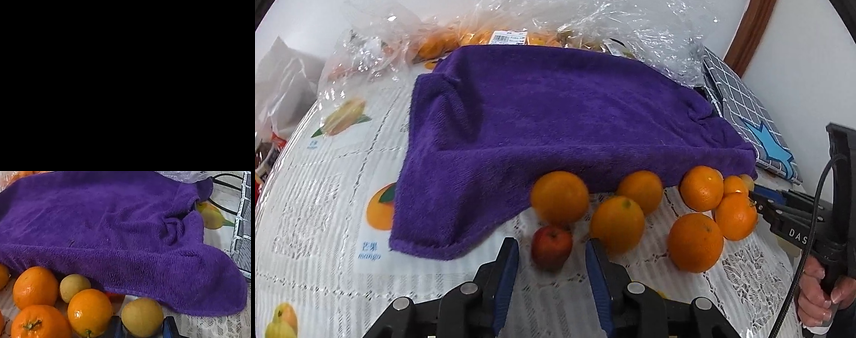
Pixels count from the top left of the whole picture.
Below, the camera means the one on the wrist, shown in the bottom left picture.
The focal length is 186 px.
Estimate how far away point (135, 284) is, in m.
0.132
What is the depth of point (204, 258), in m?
0.115
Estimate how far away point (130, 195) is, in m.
0.245
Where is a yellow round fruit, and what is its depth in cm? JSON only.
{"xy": [142, 317], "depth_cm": 10.8}
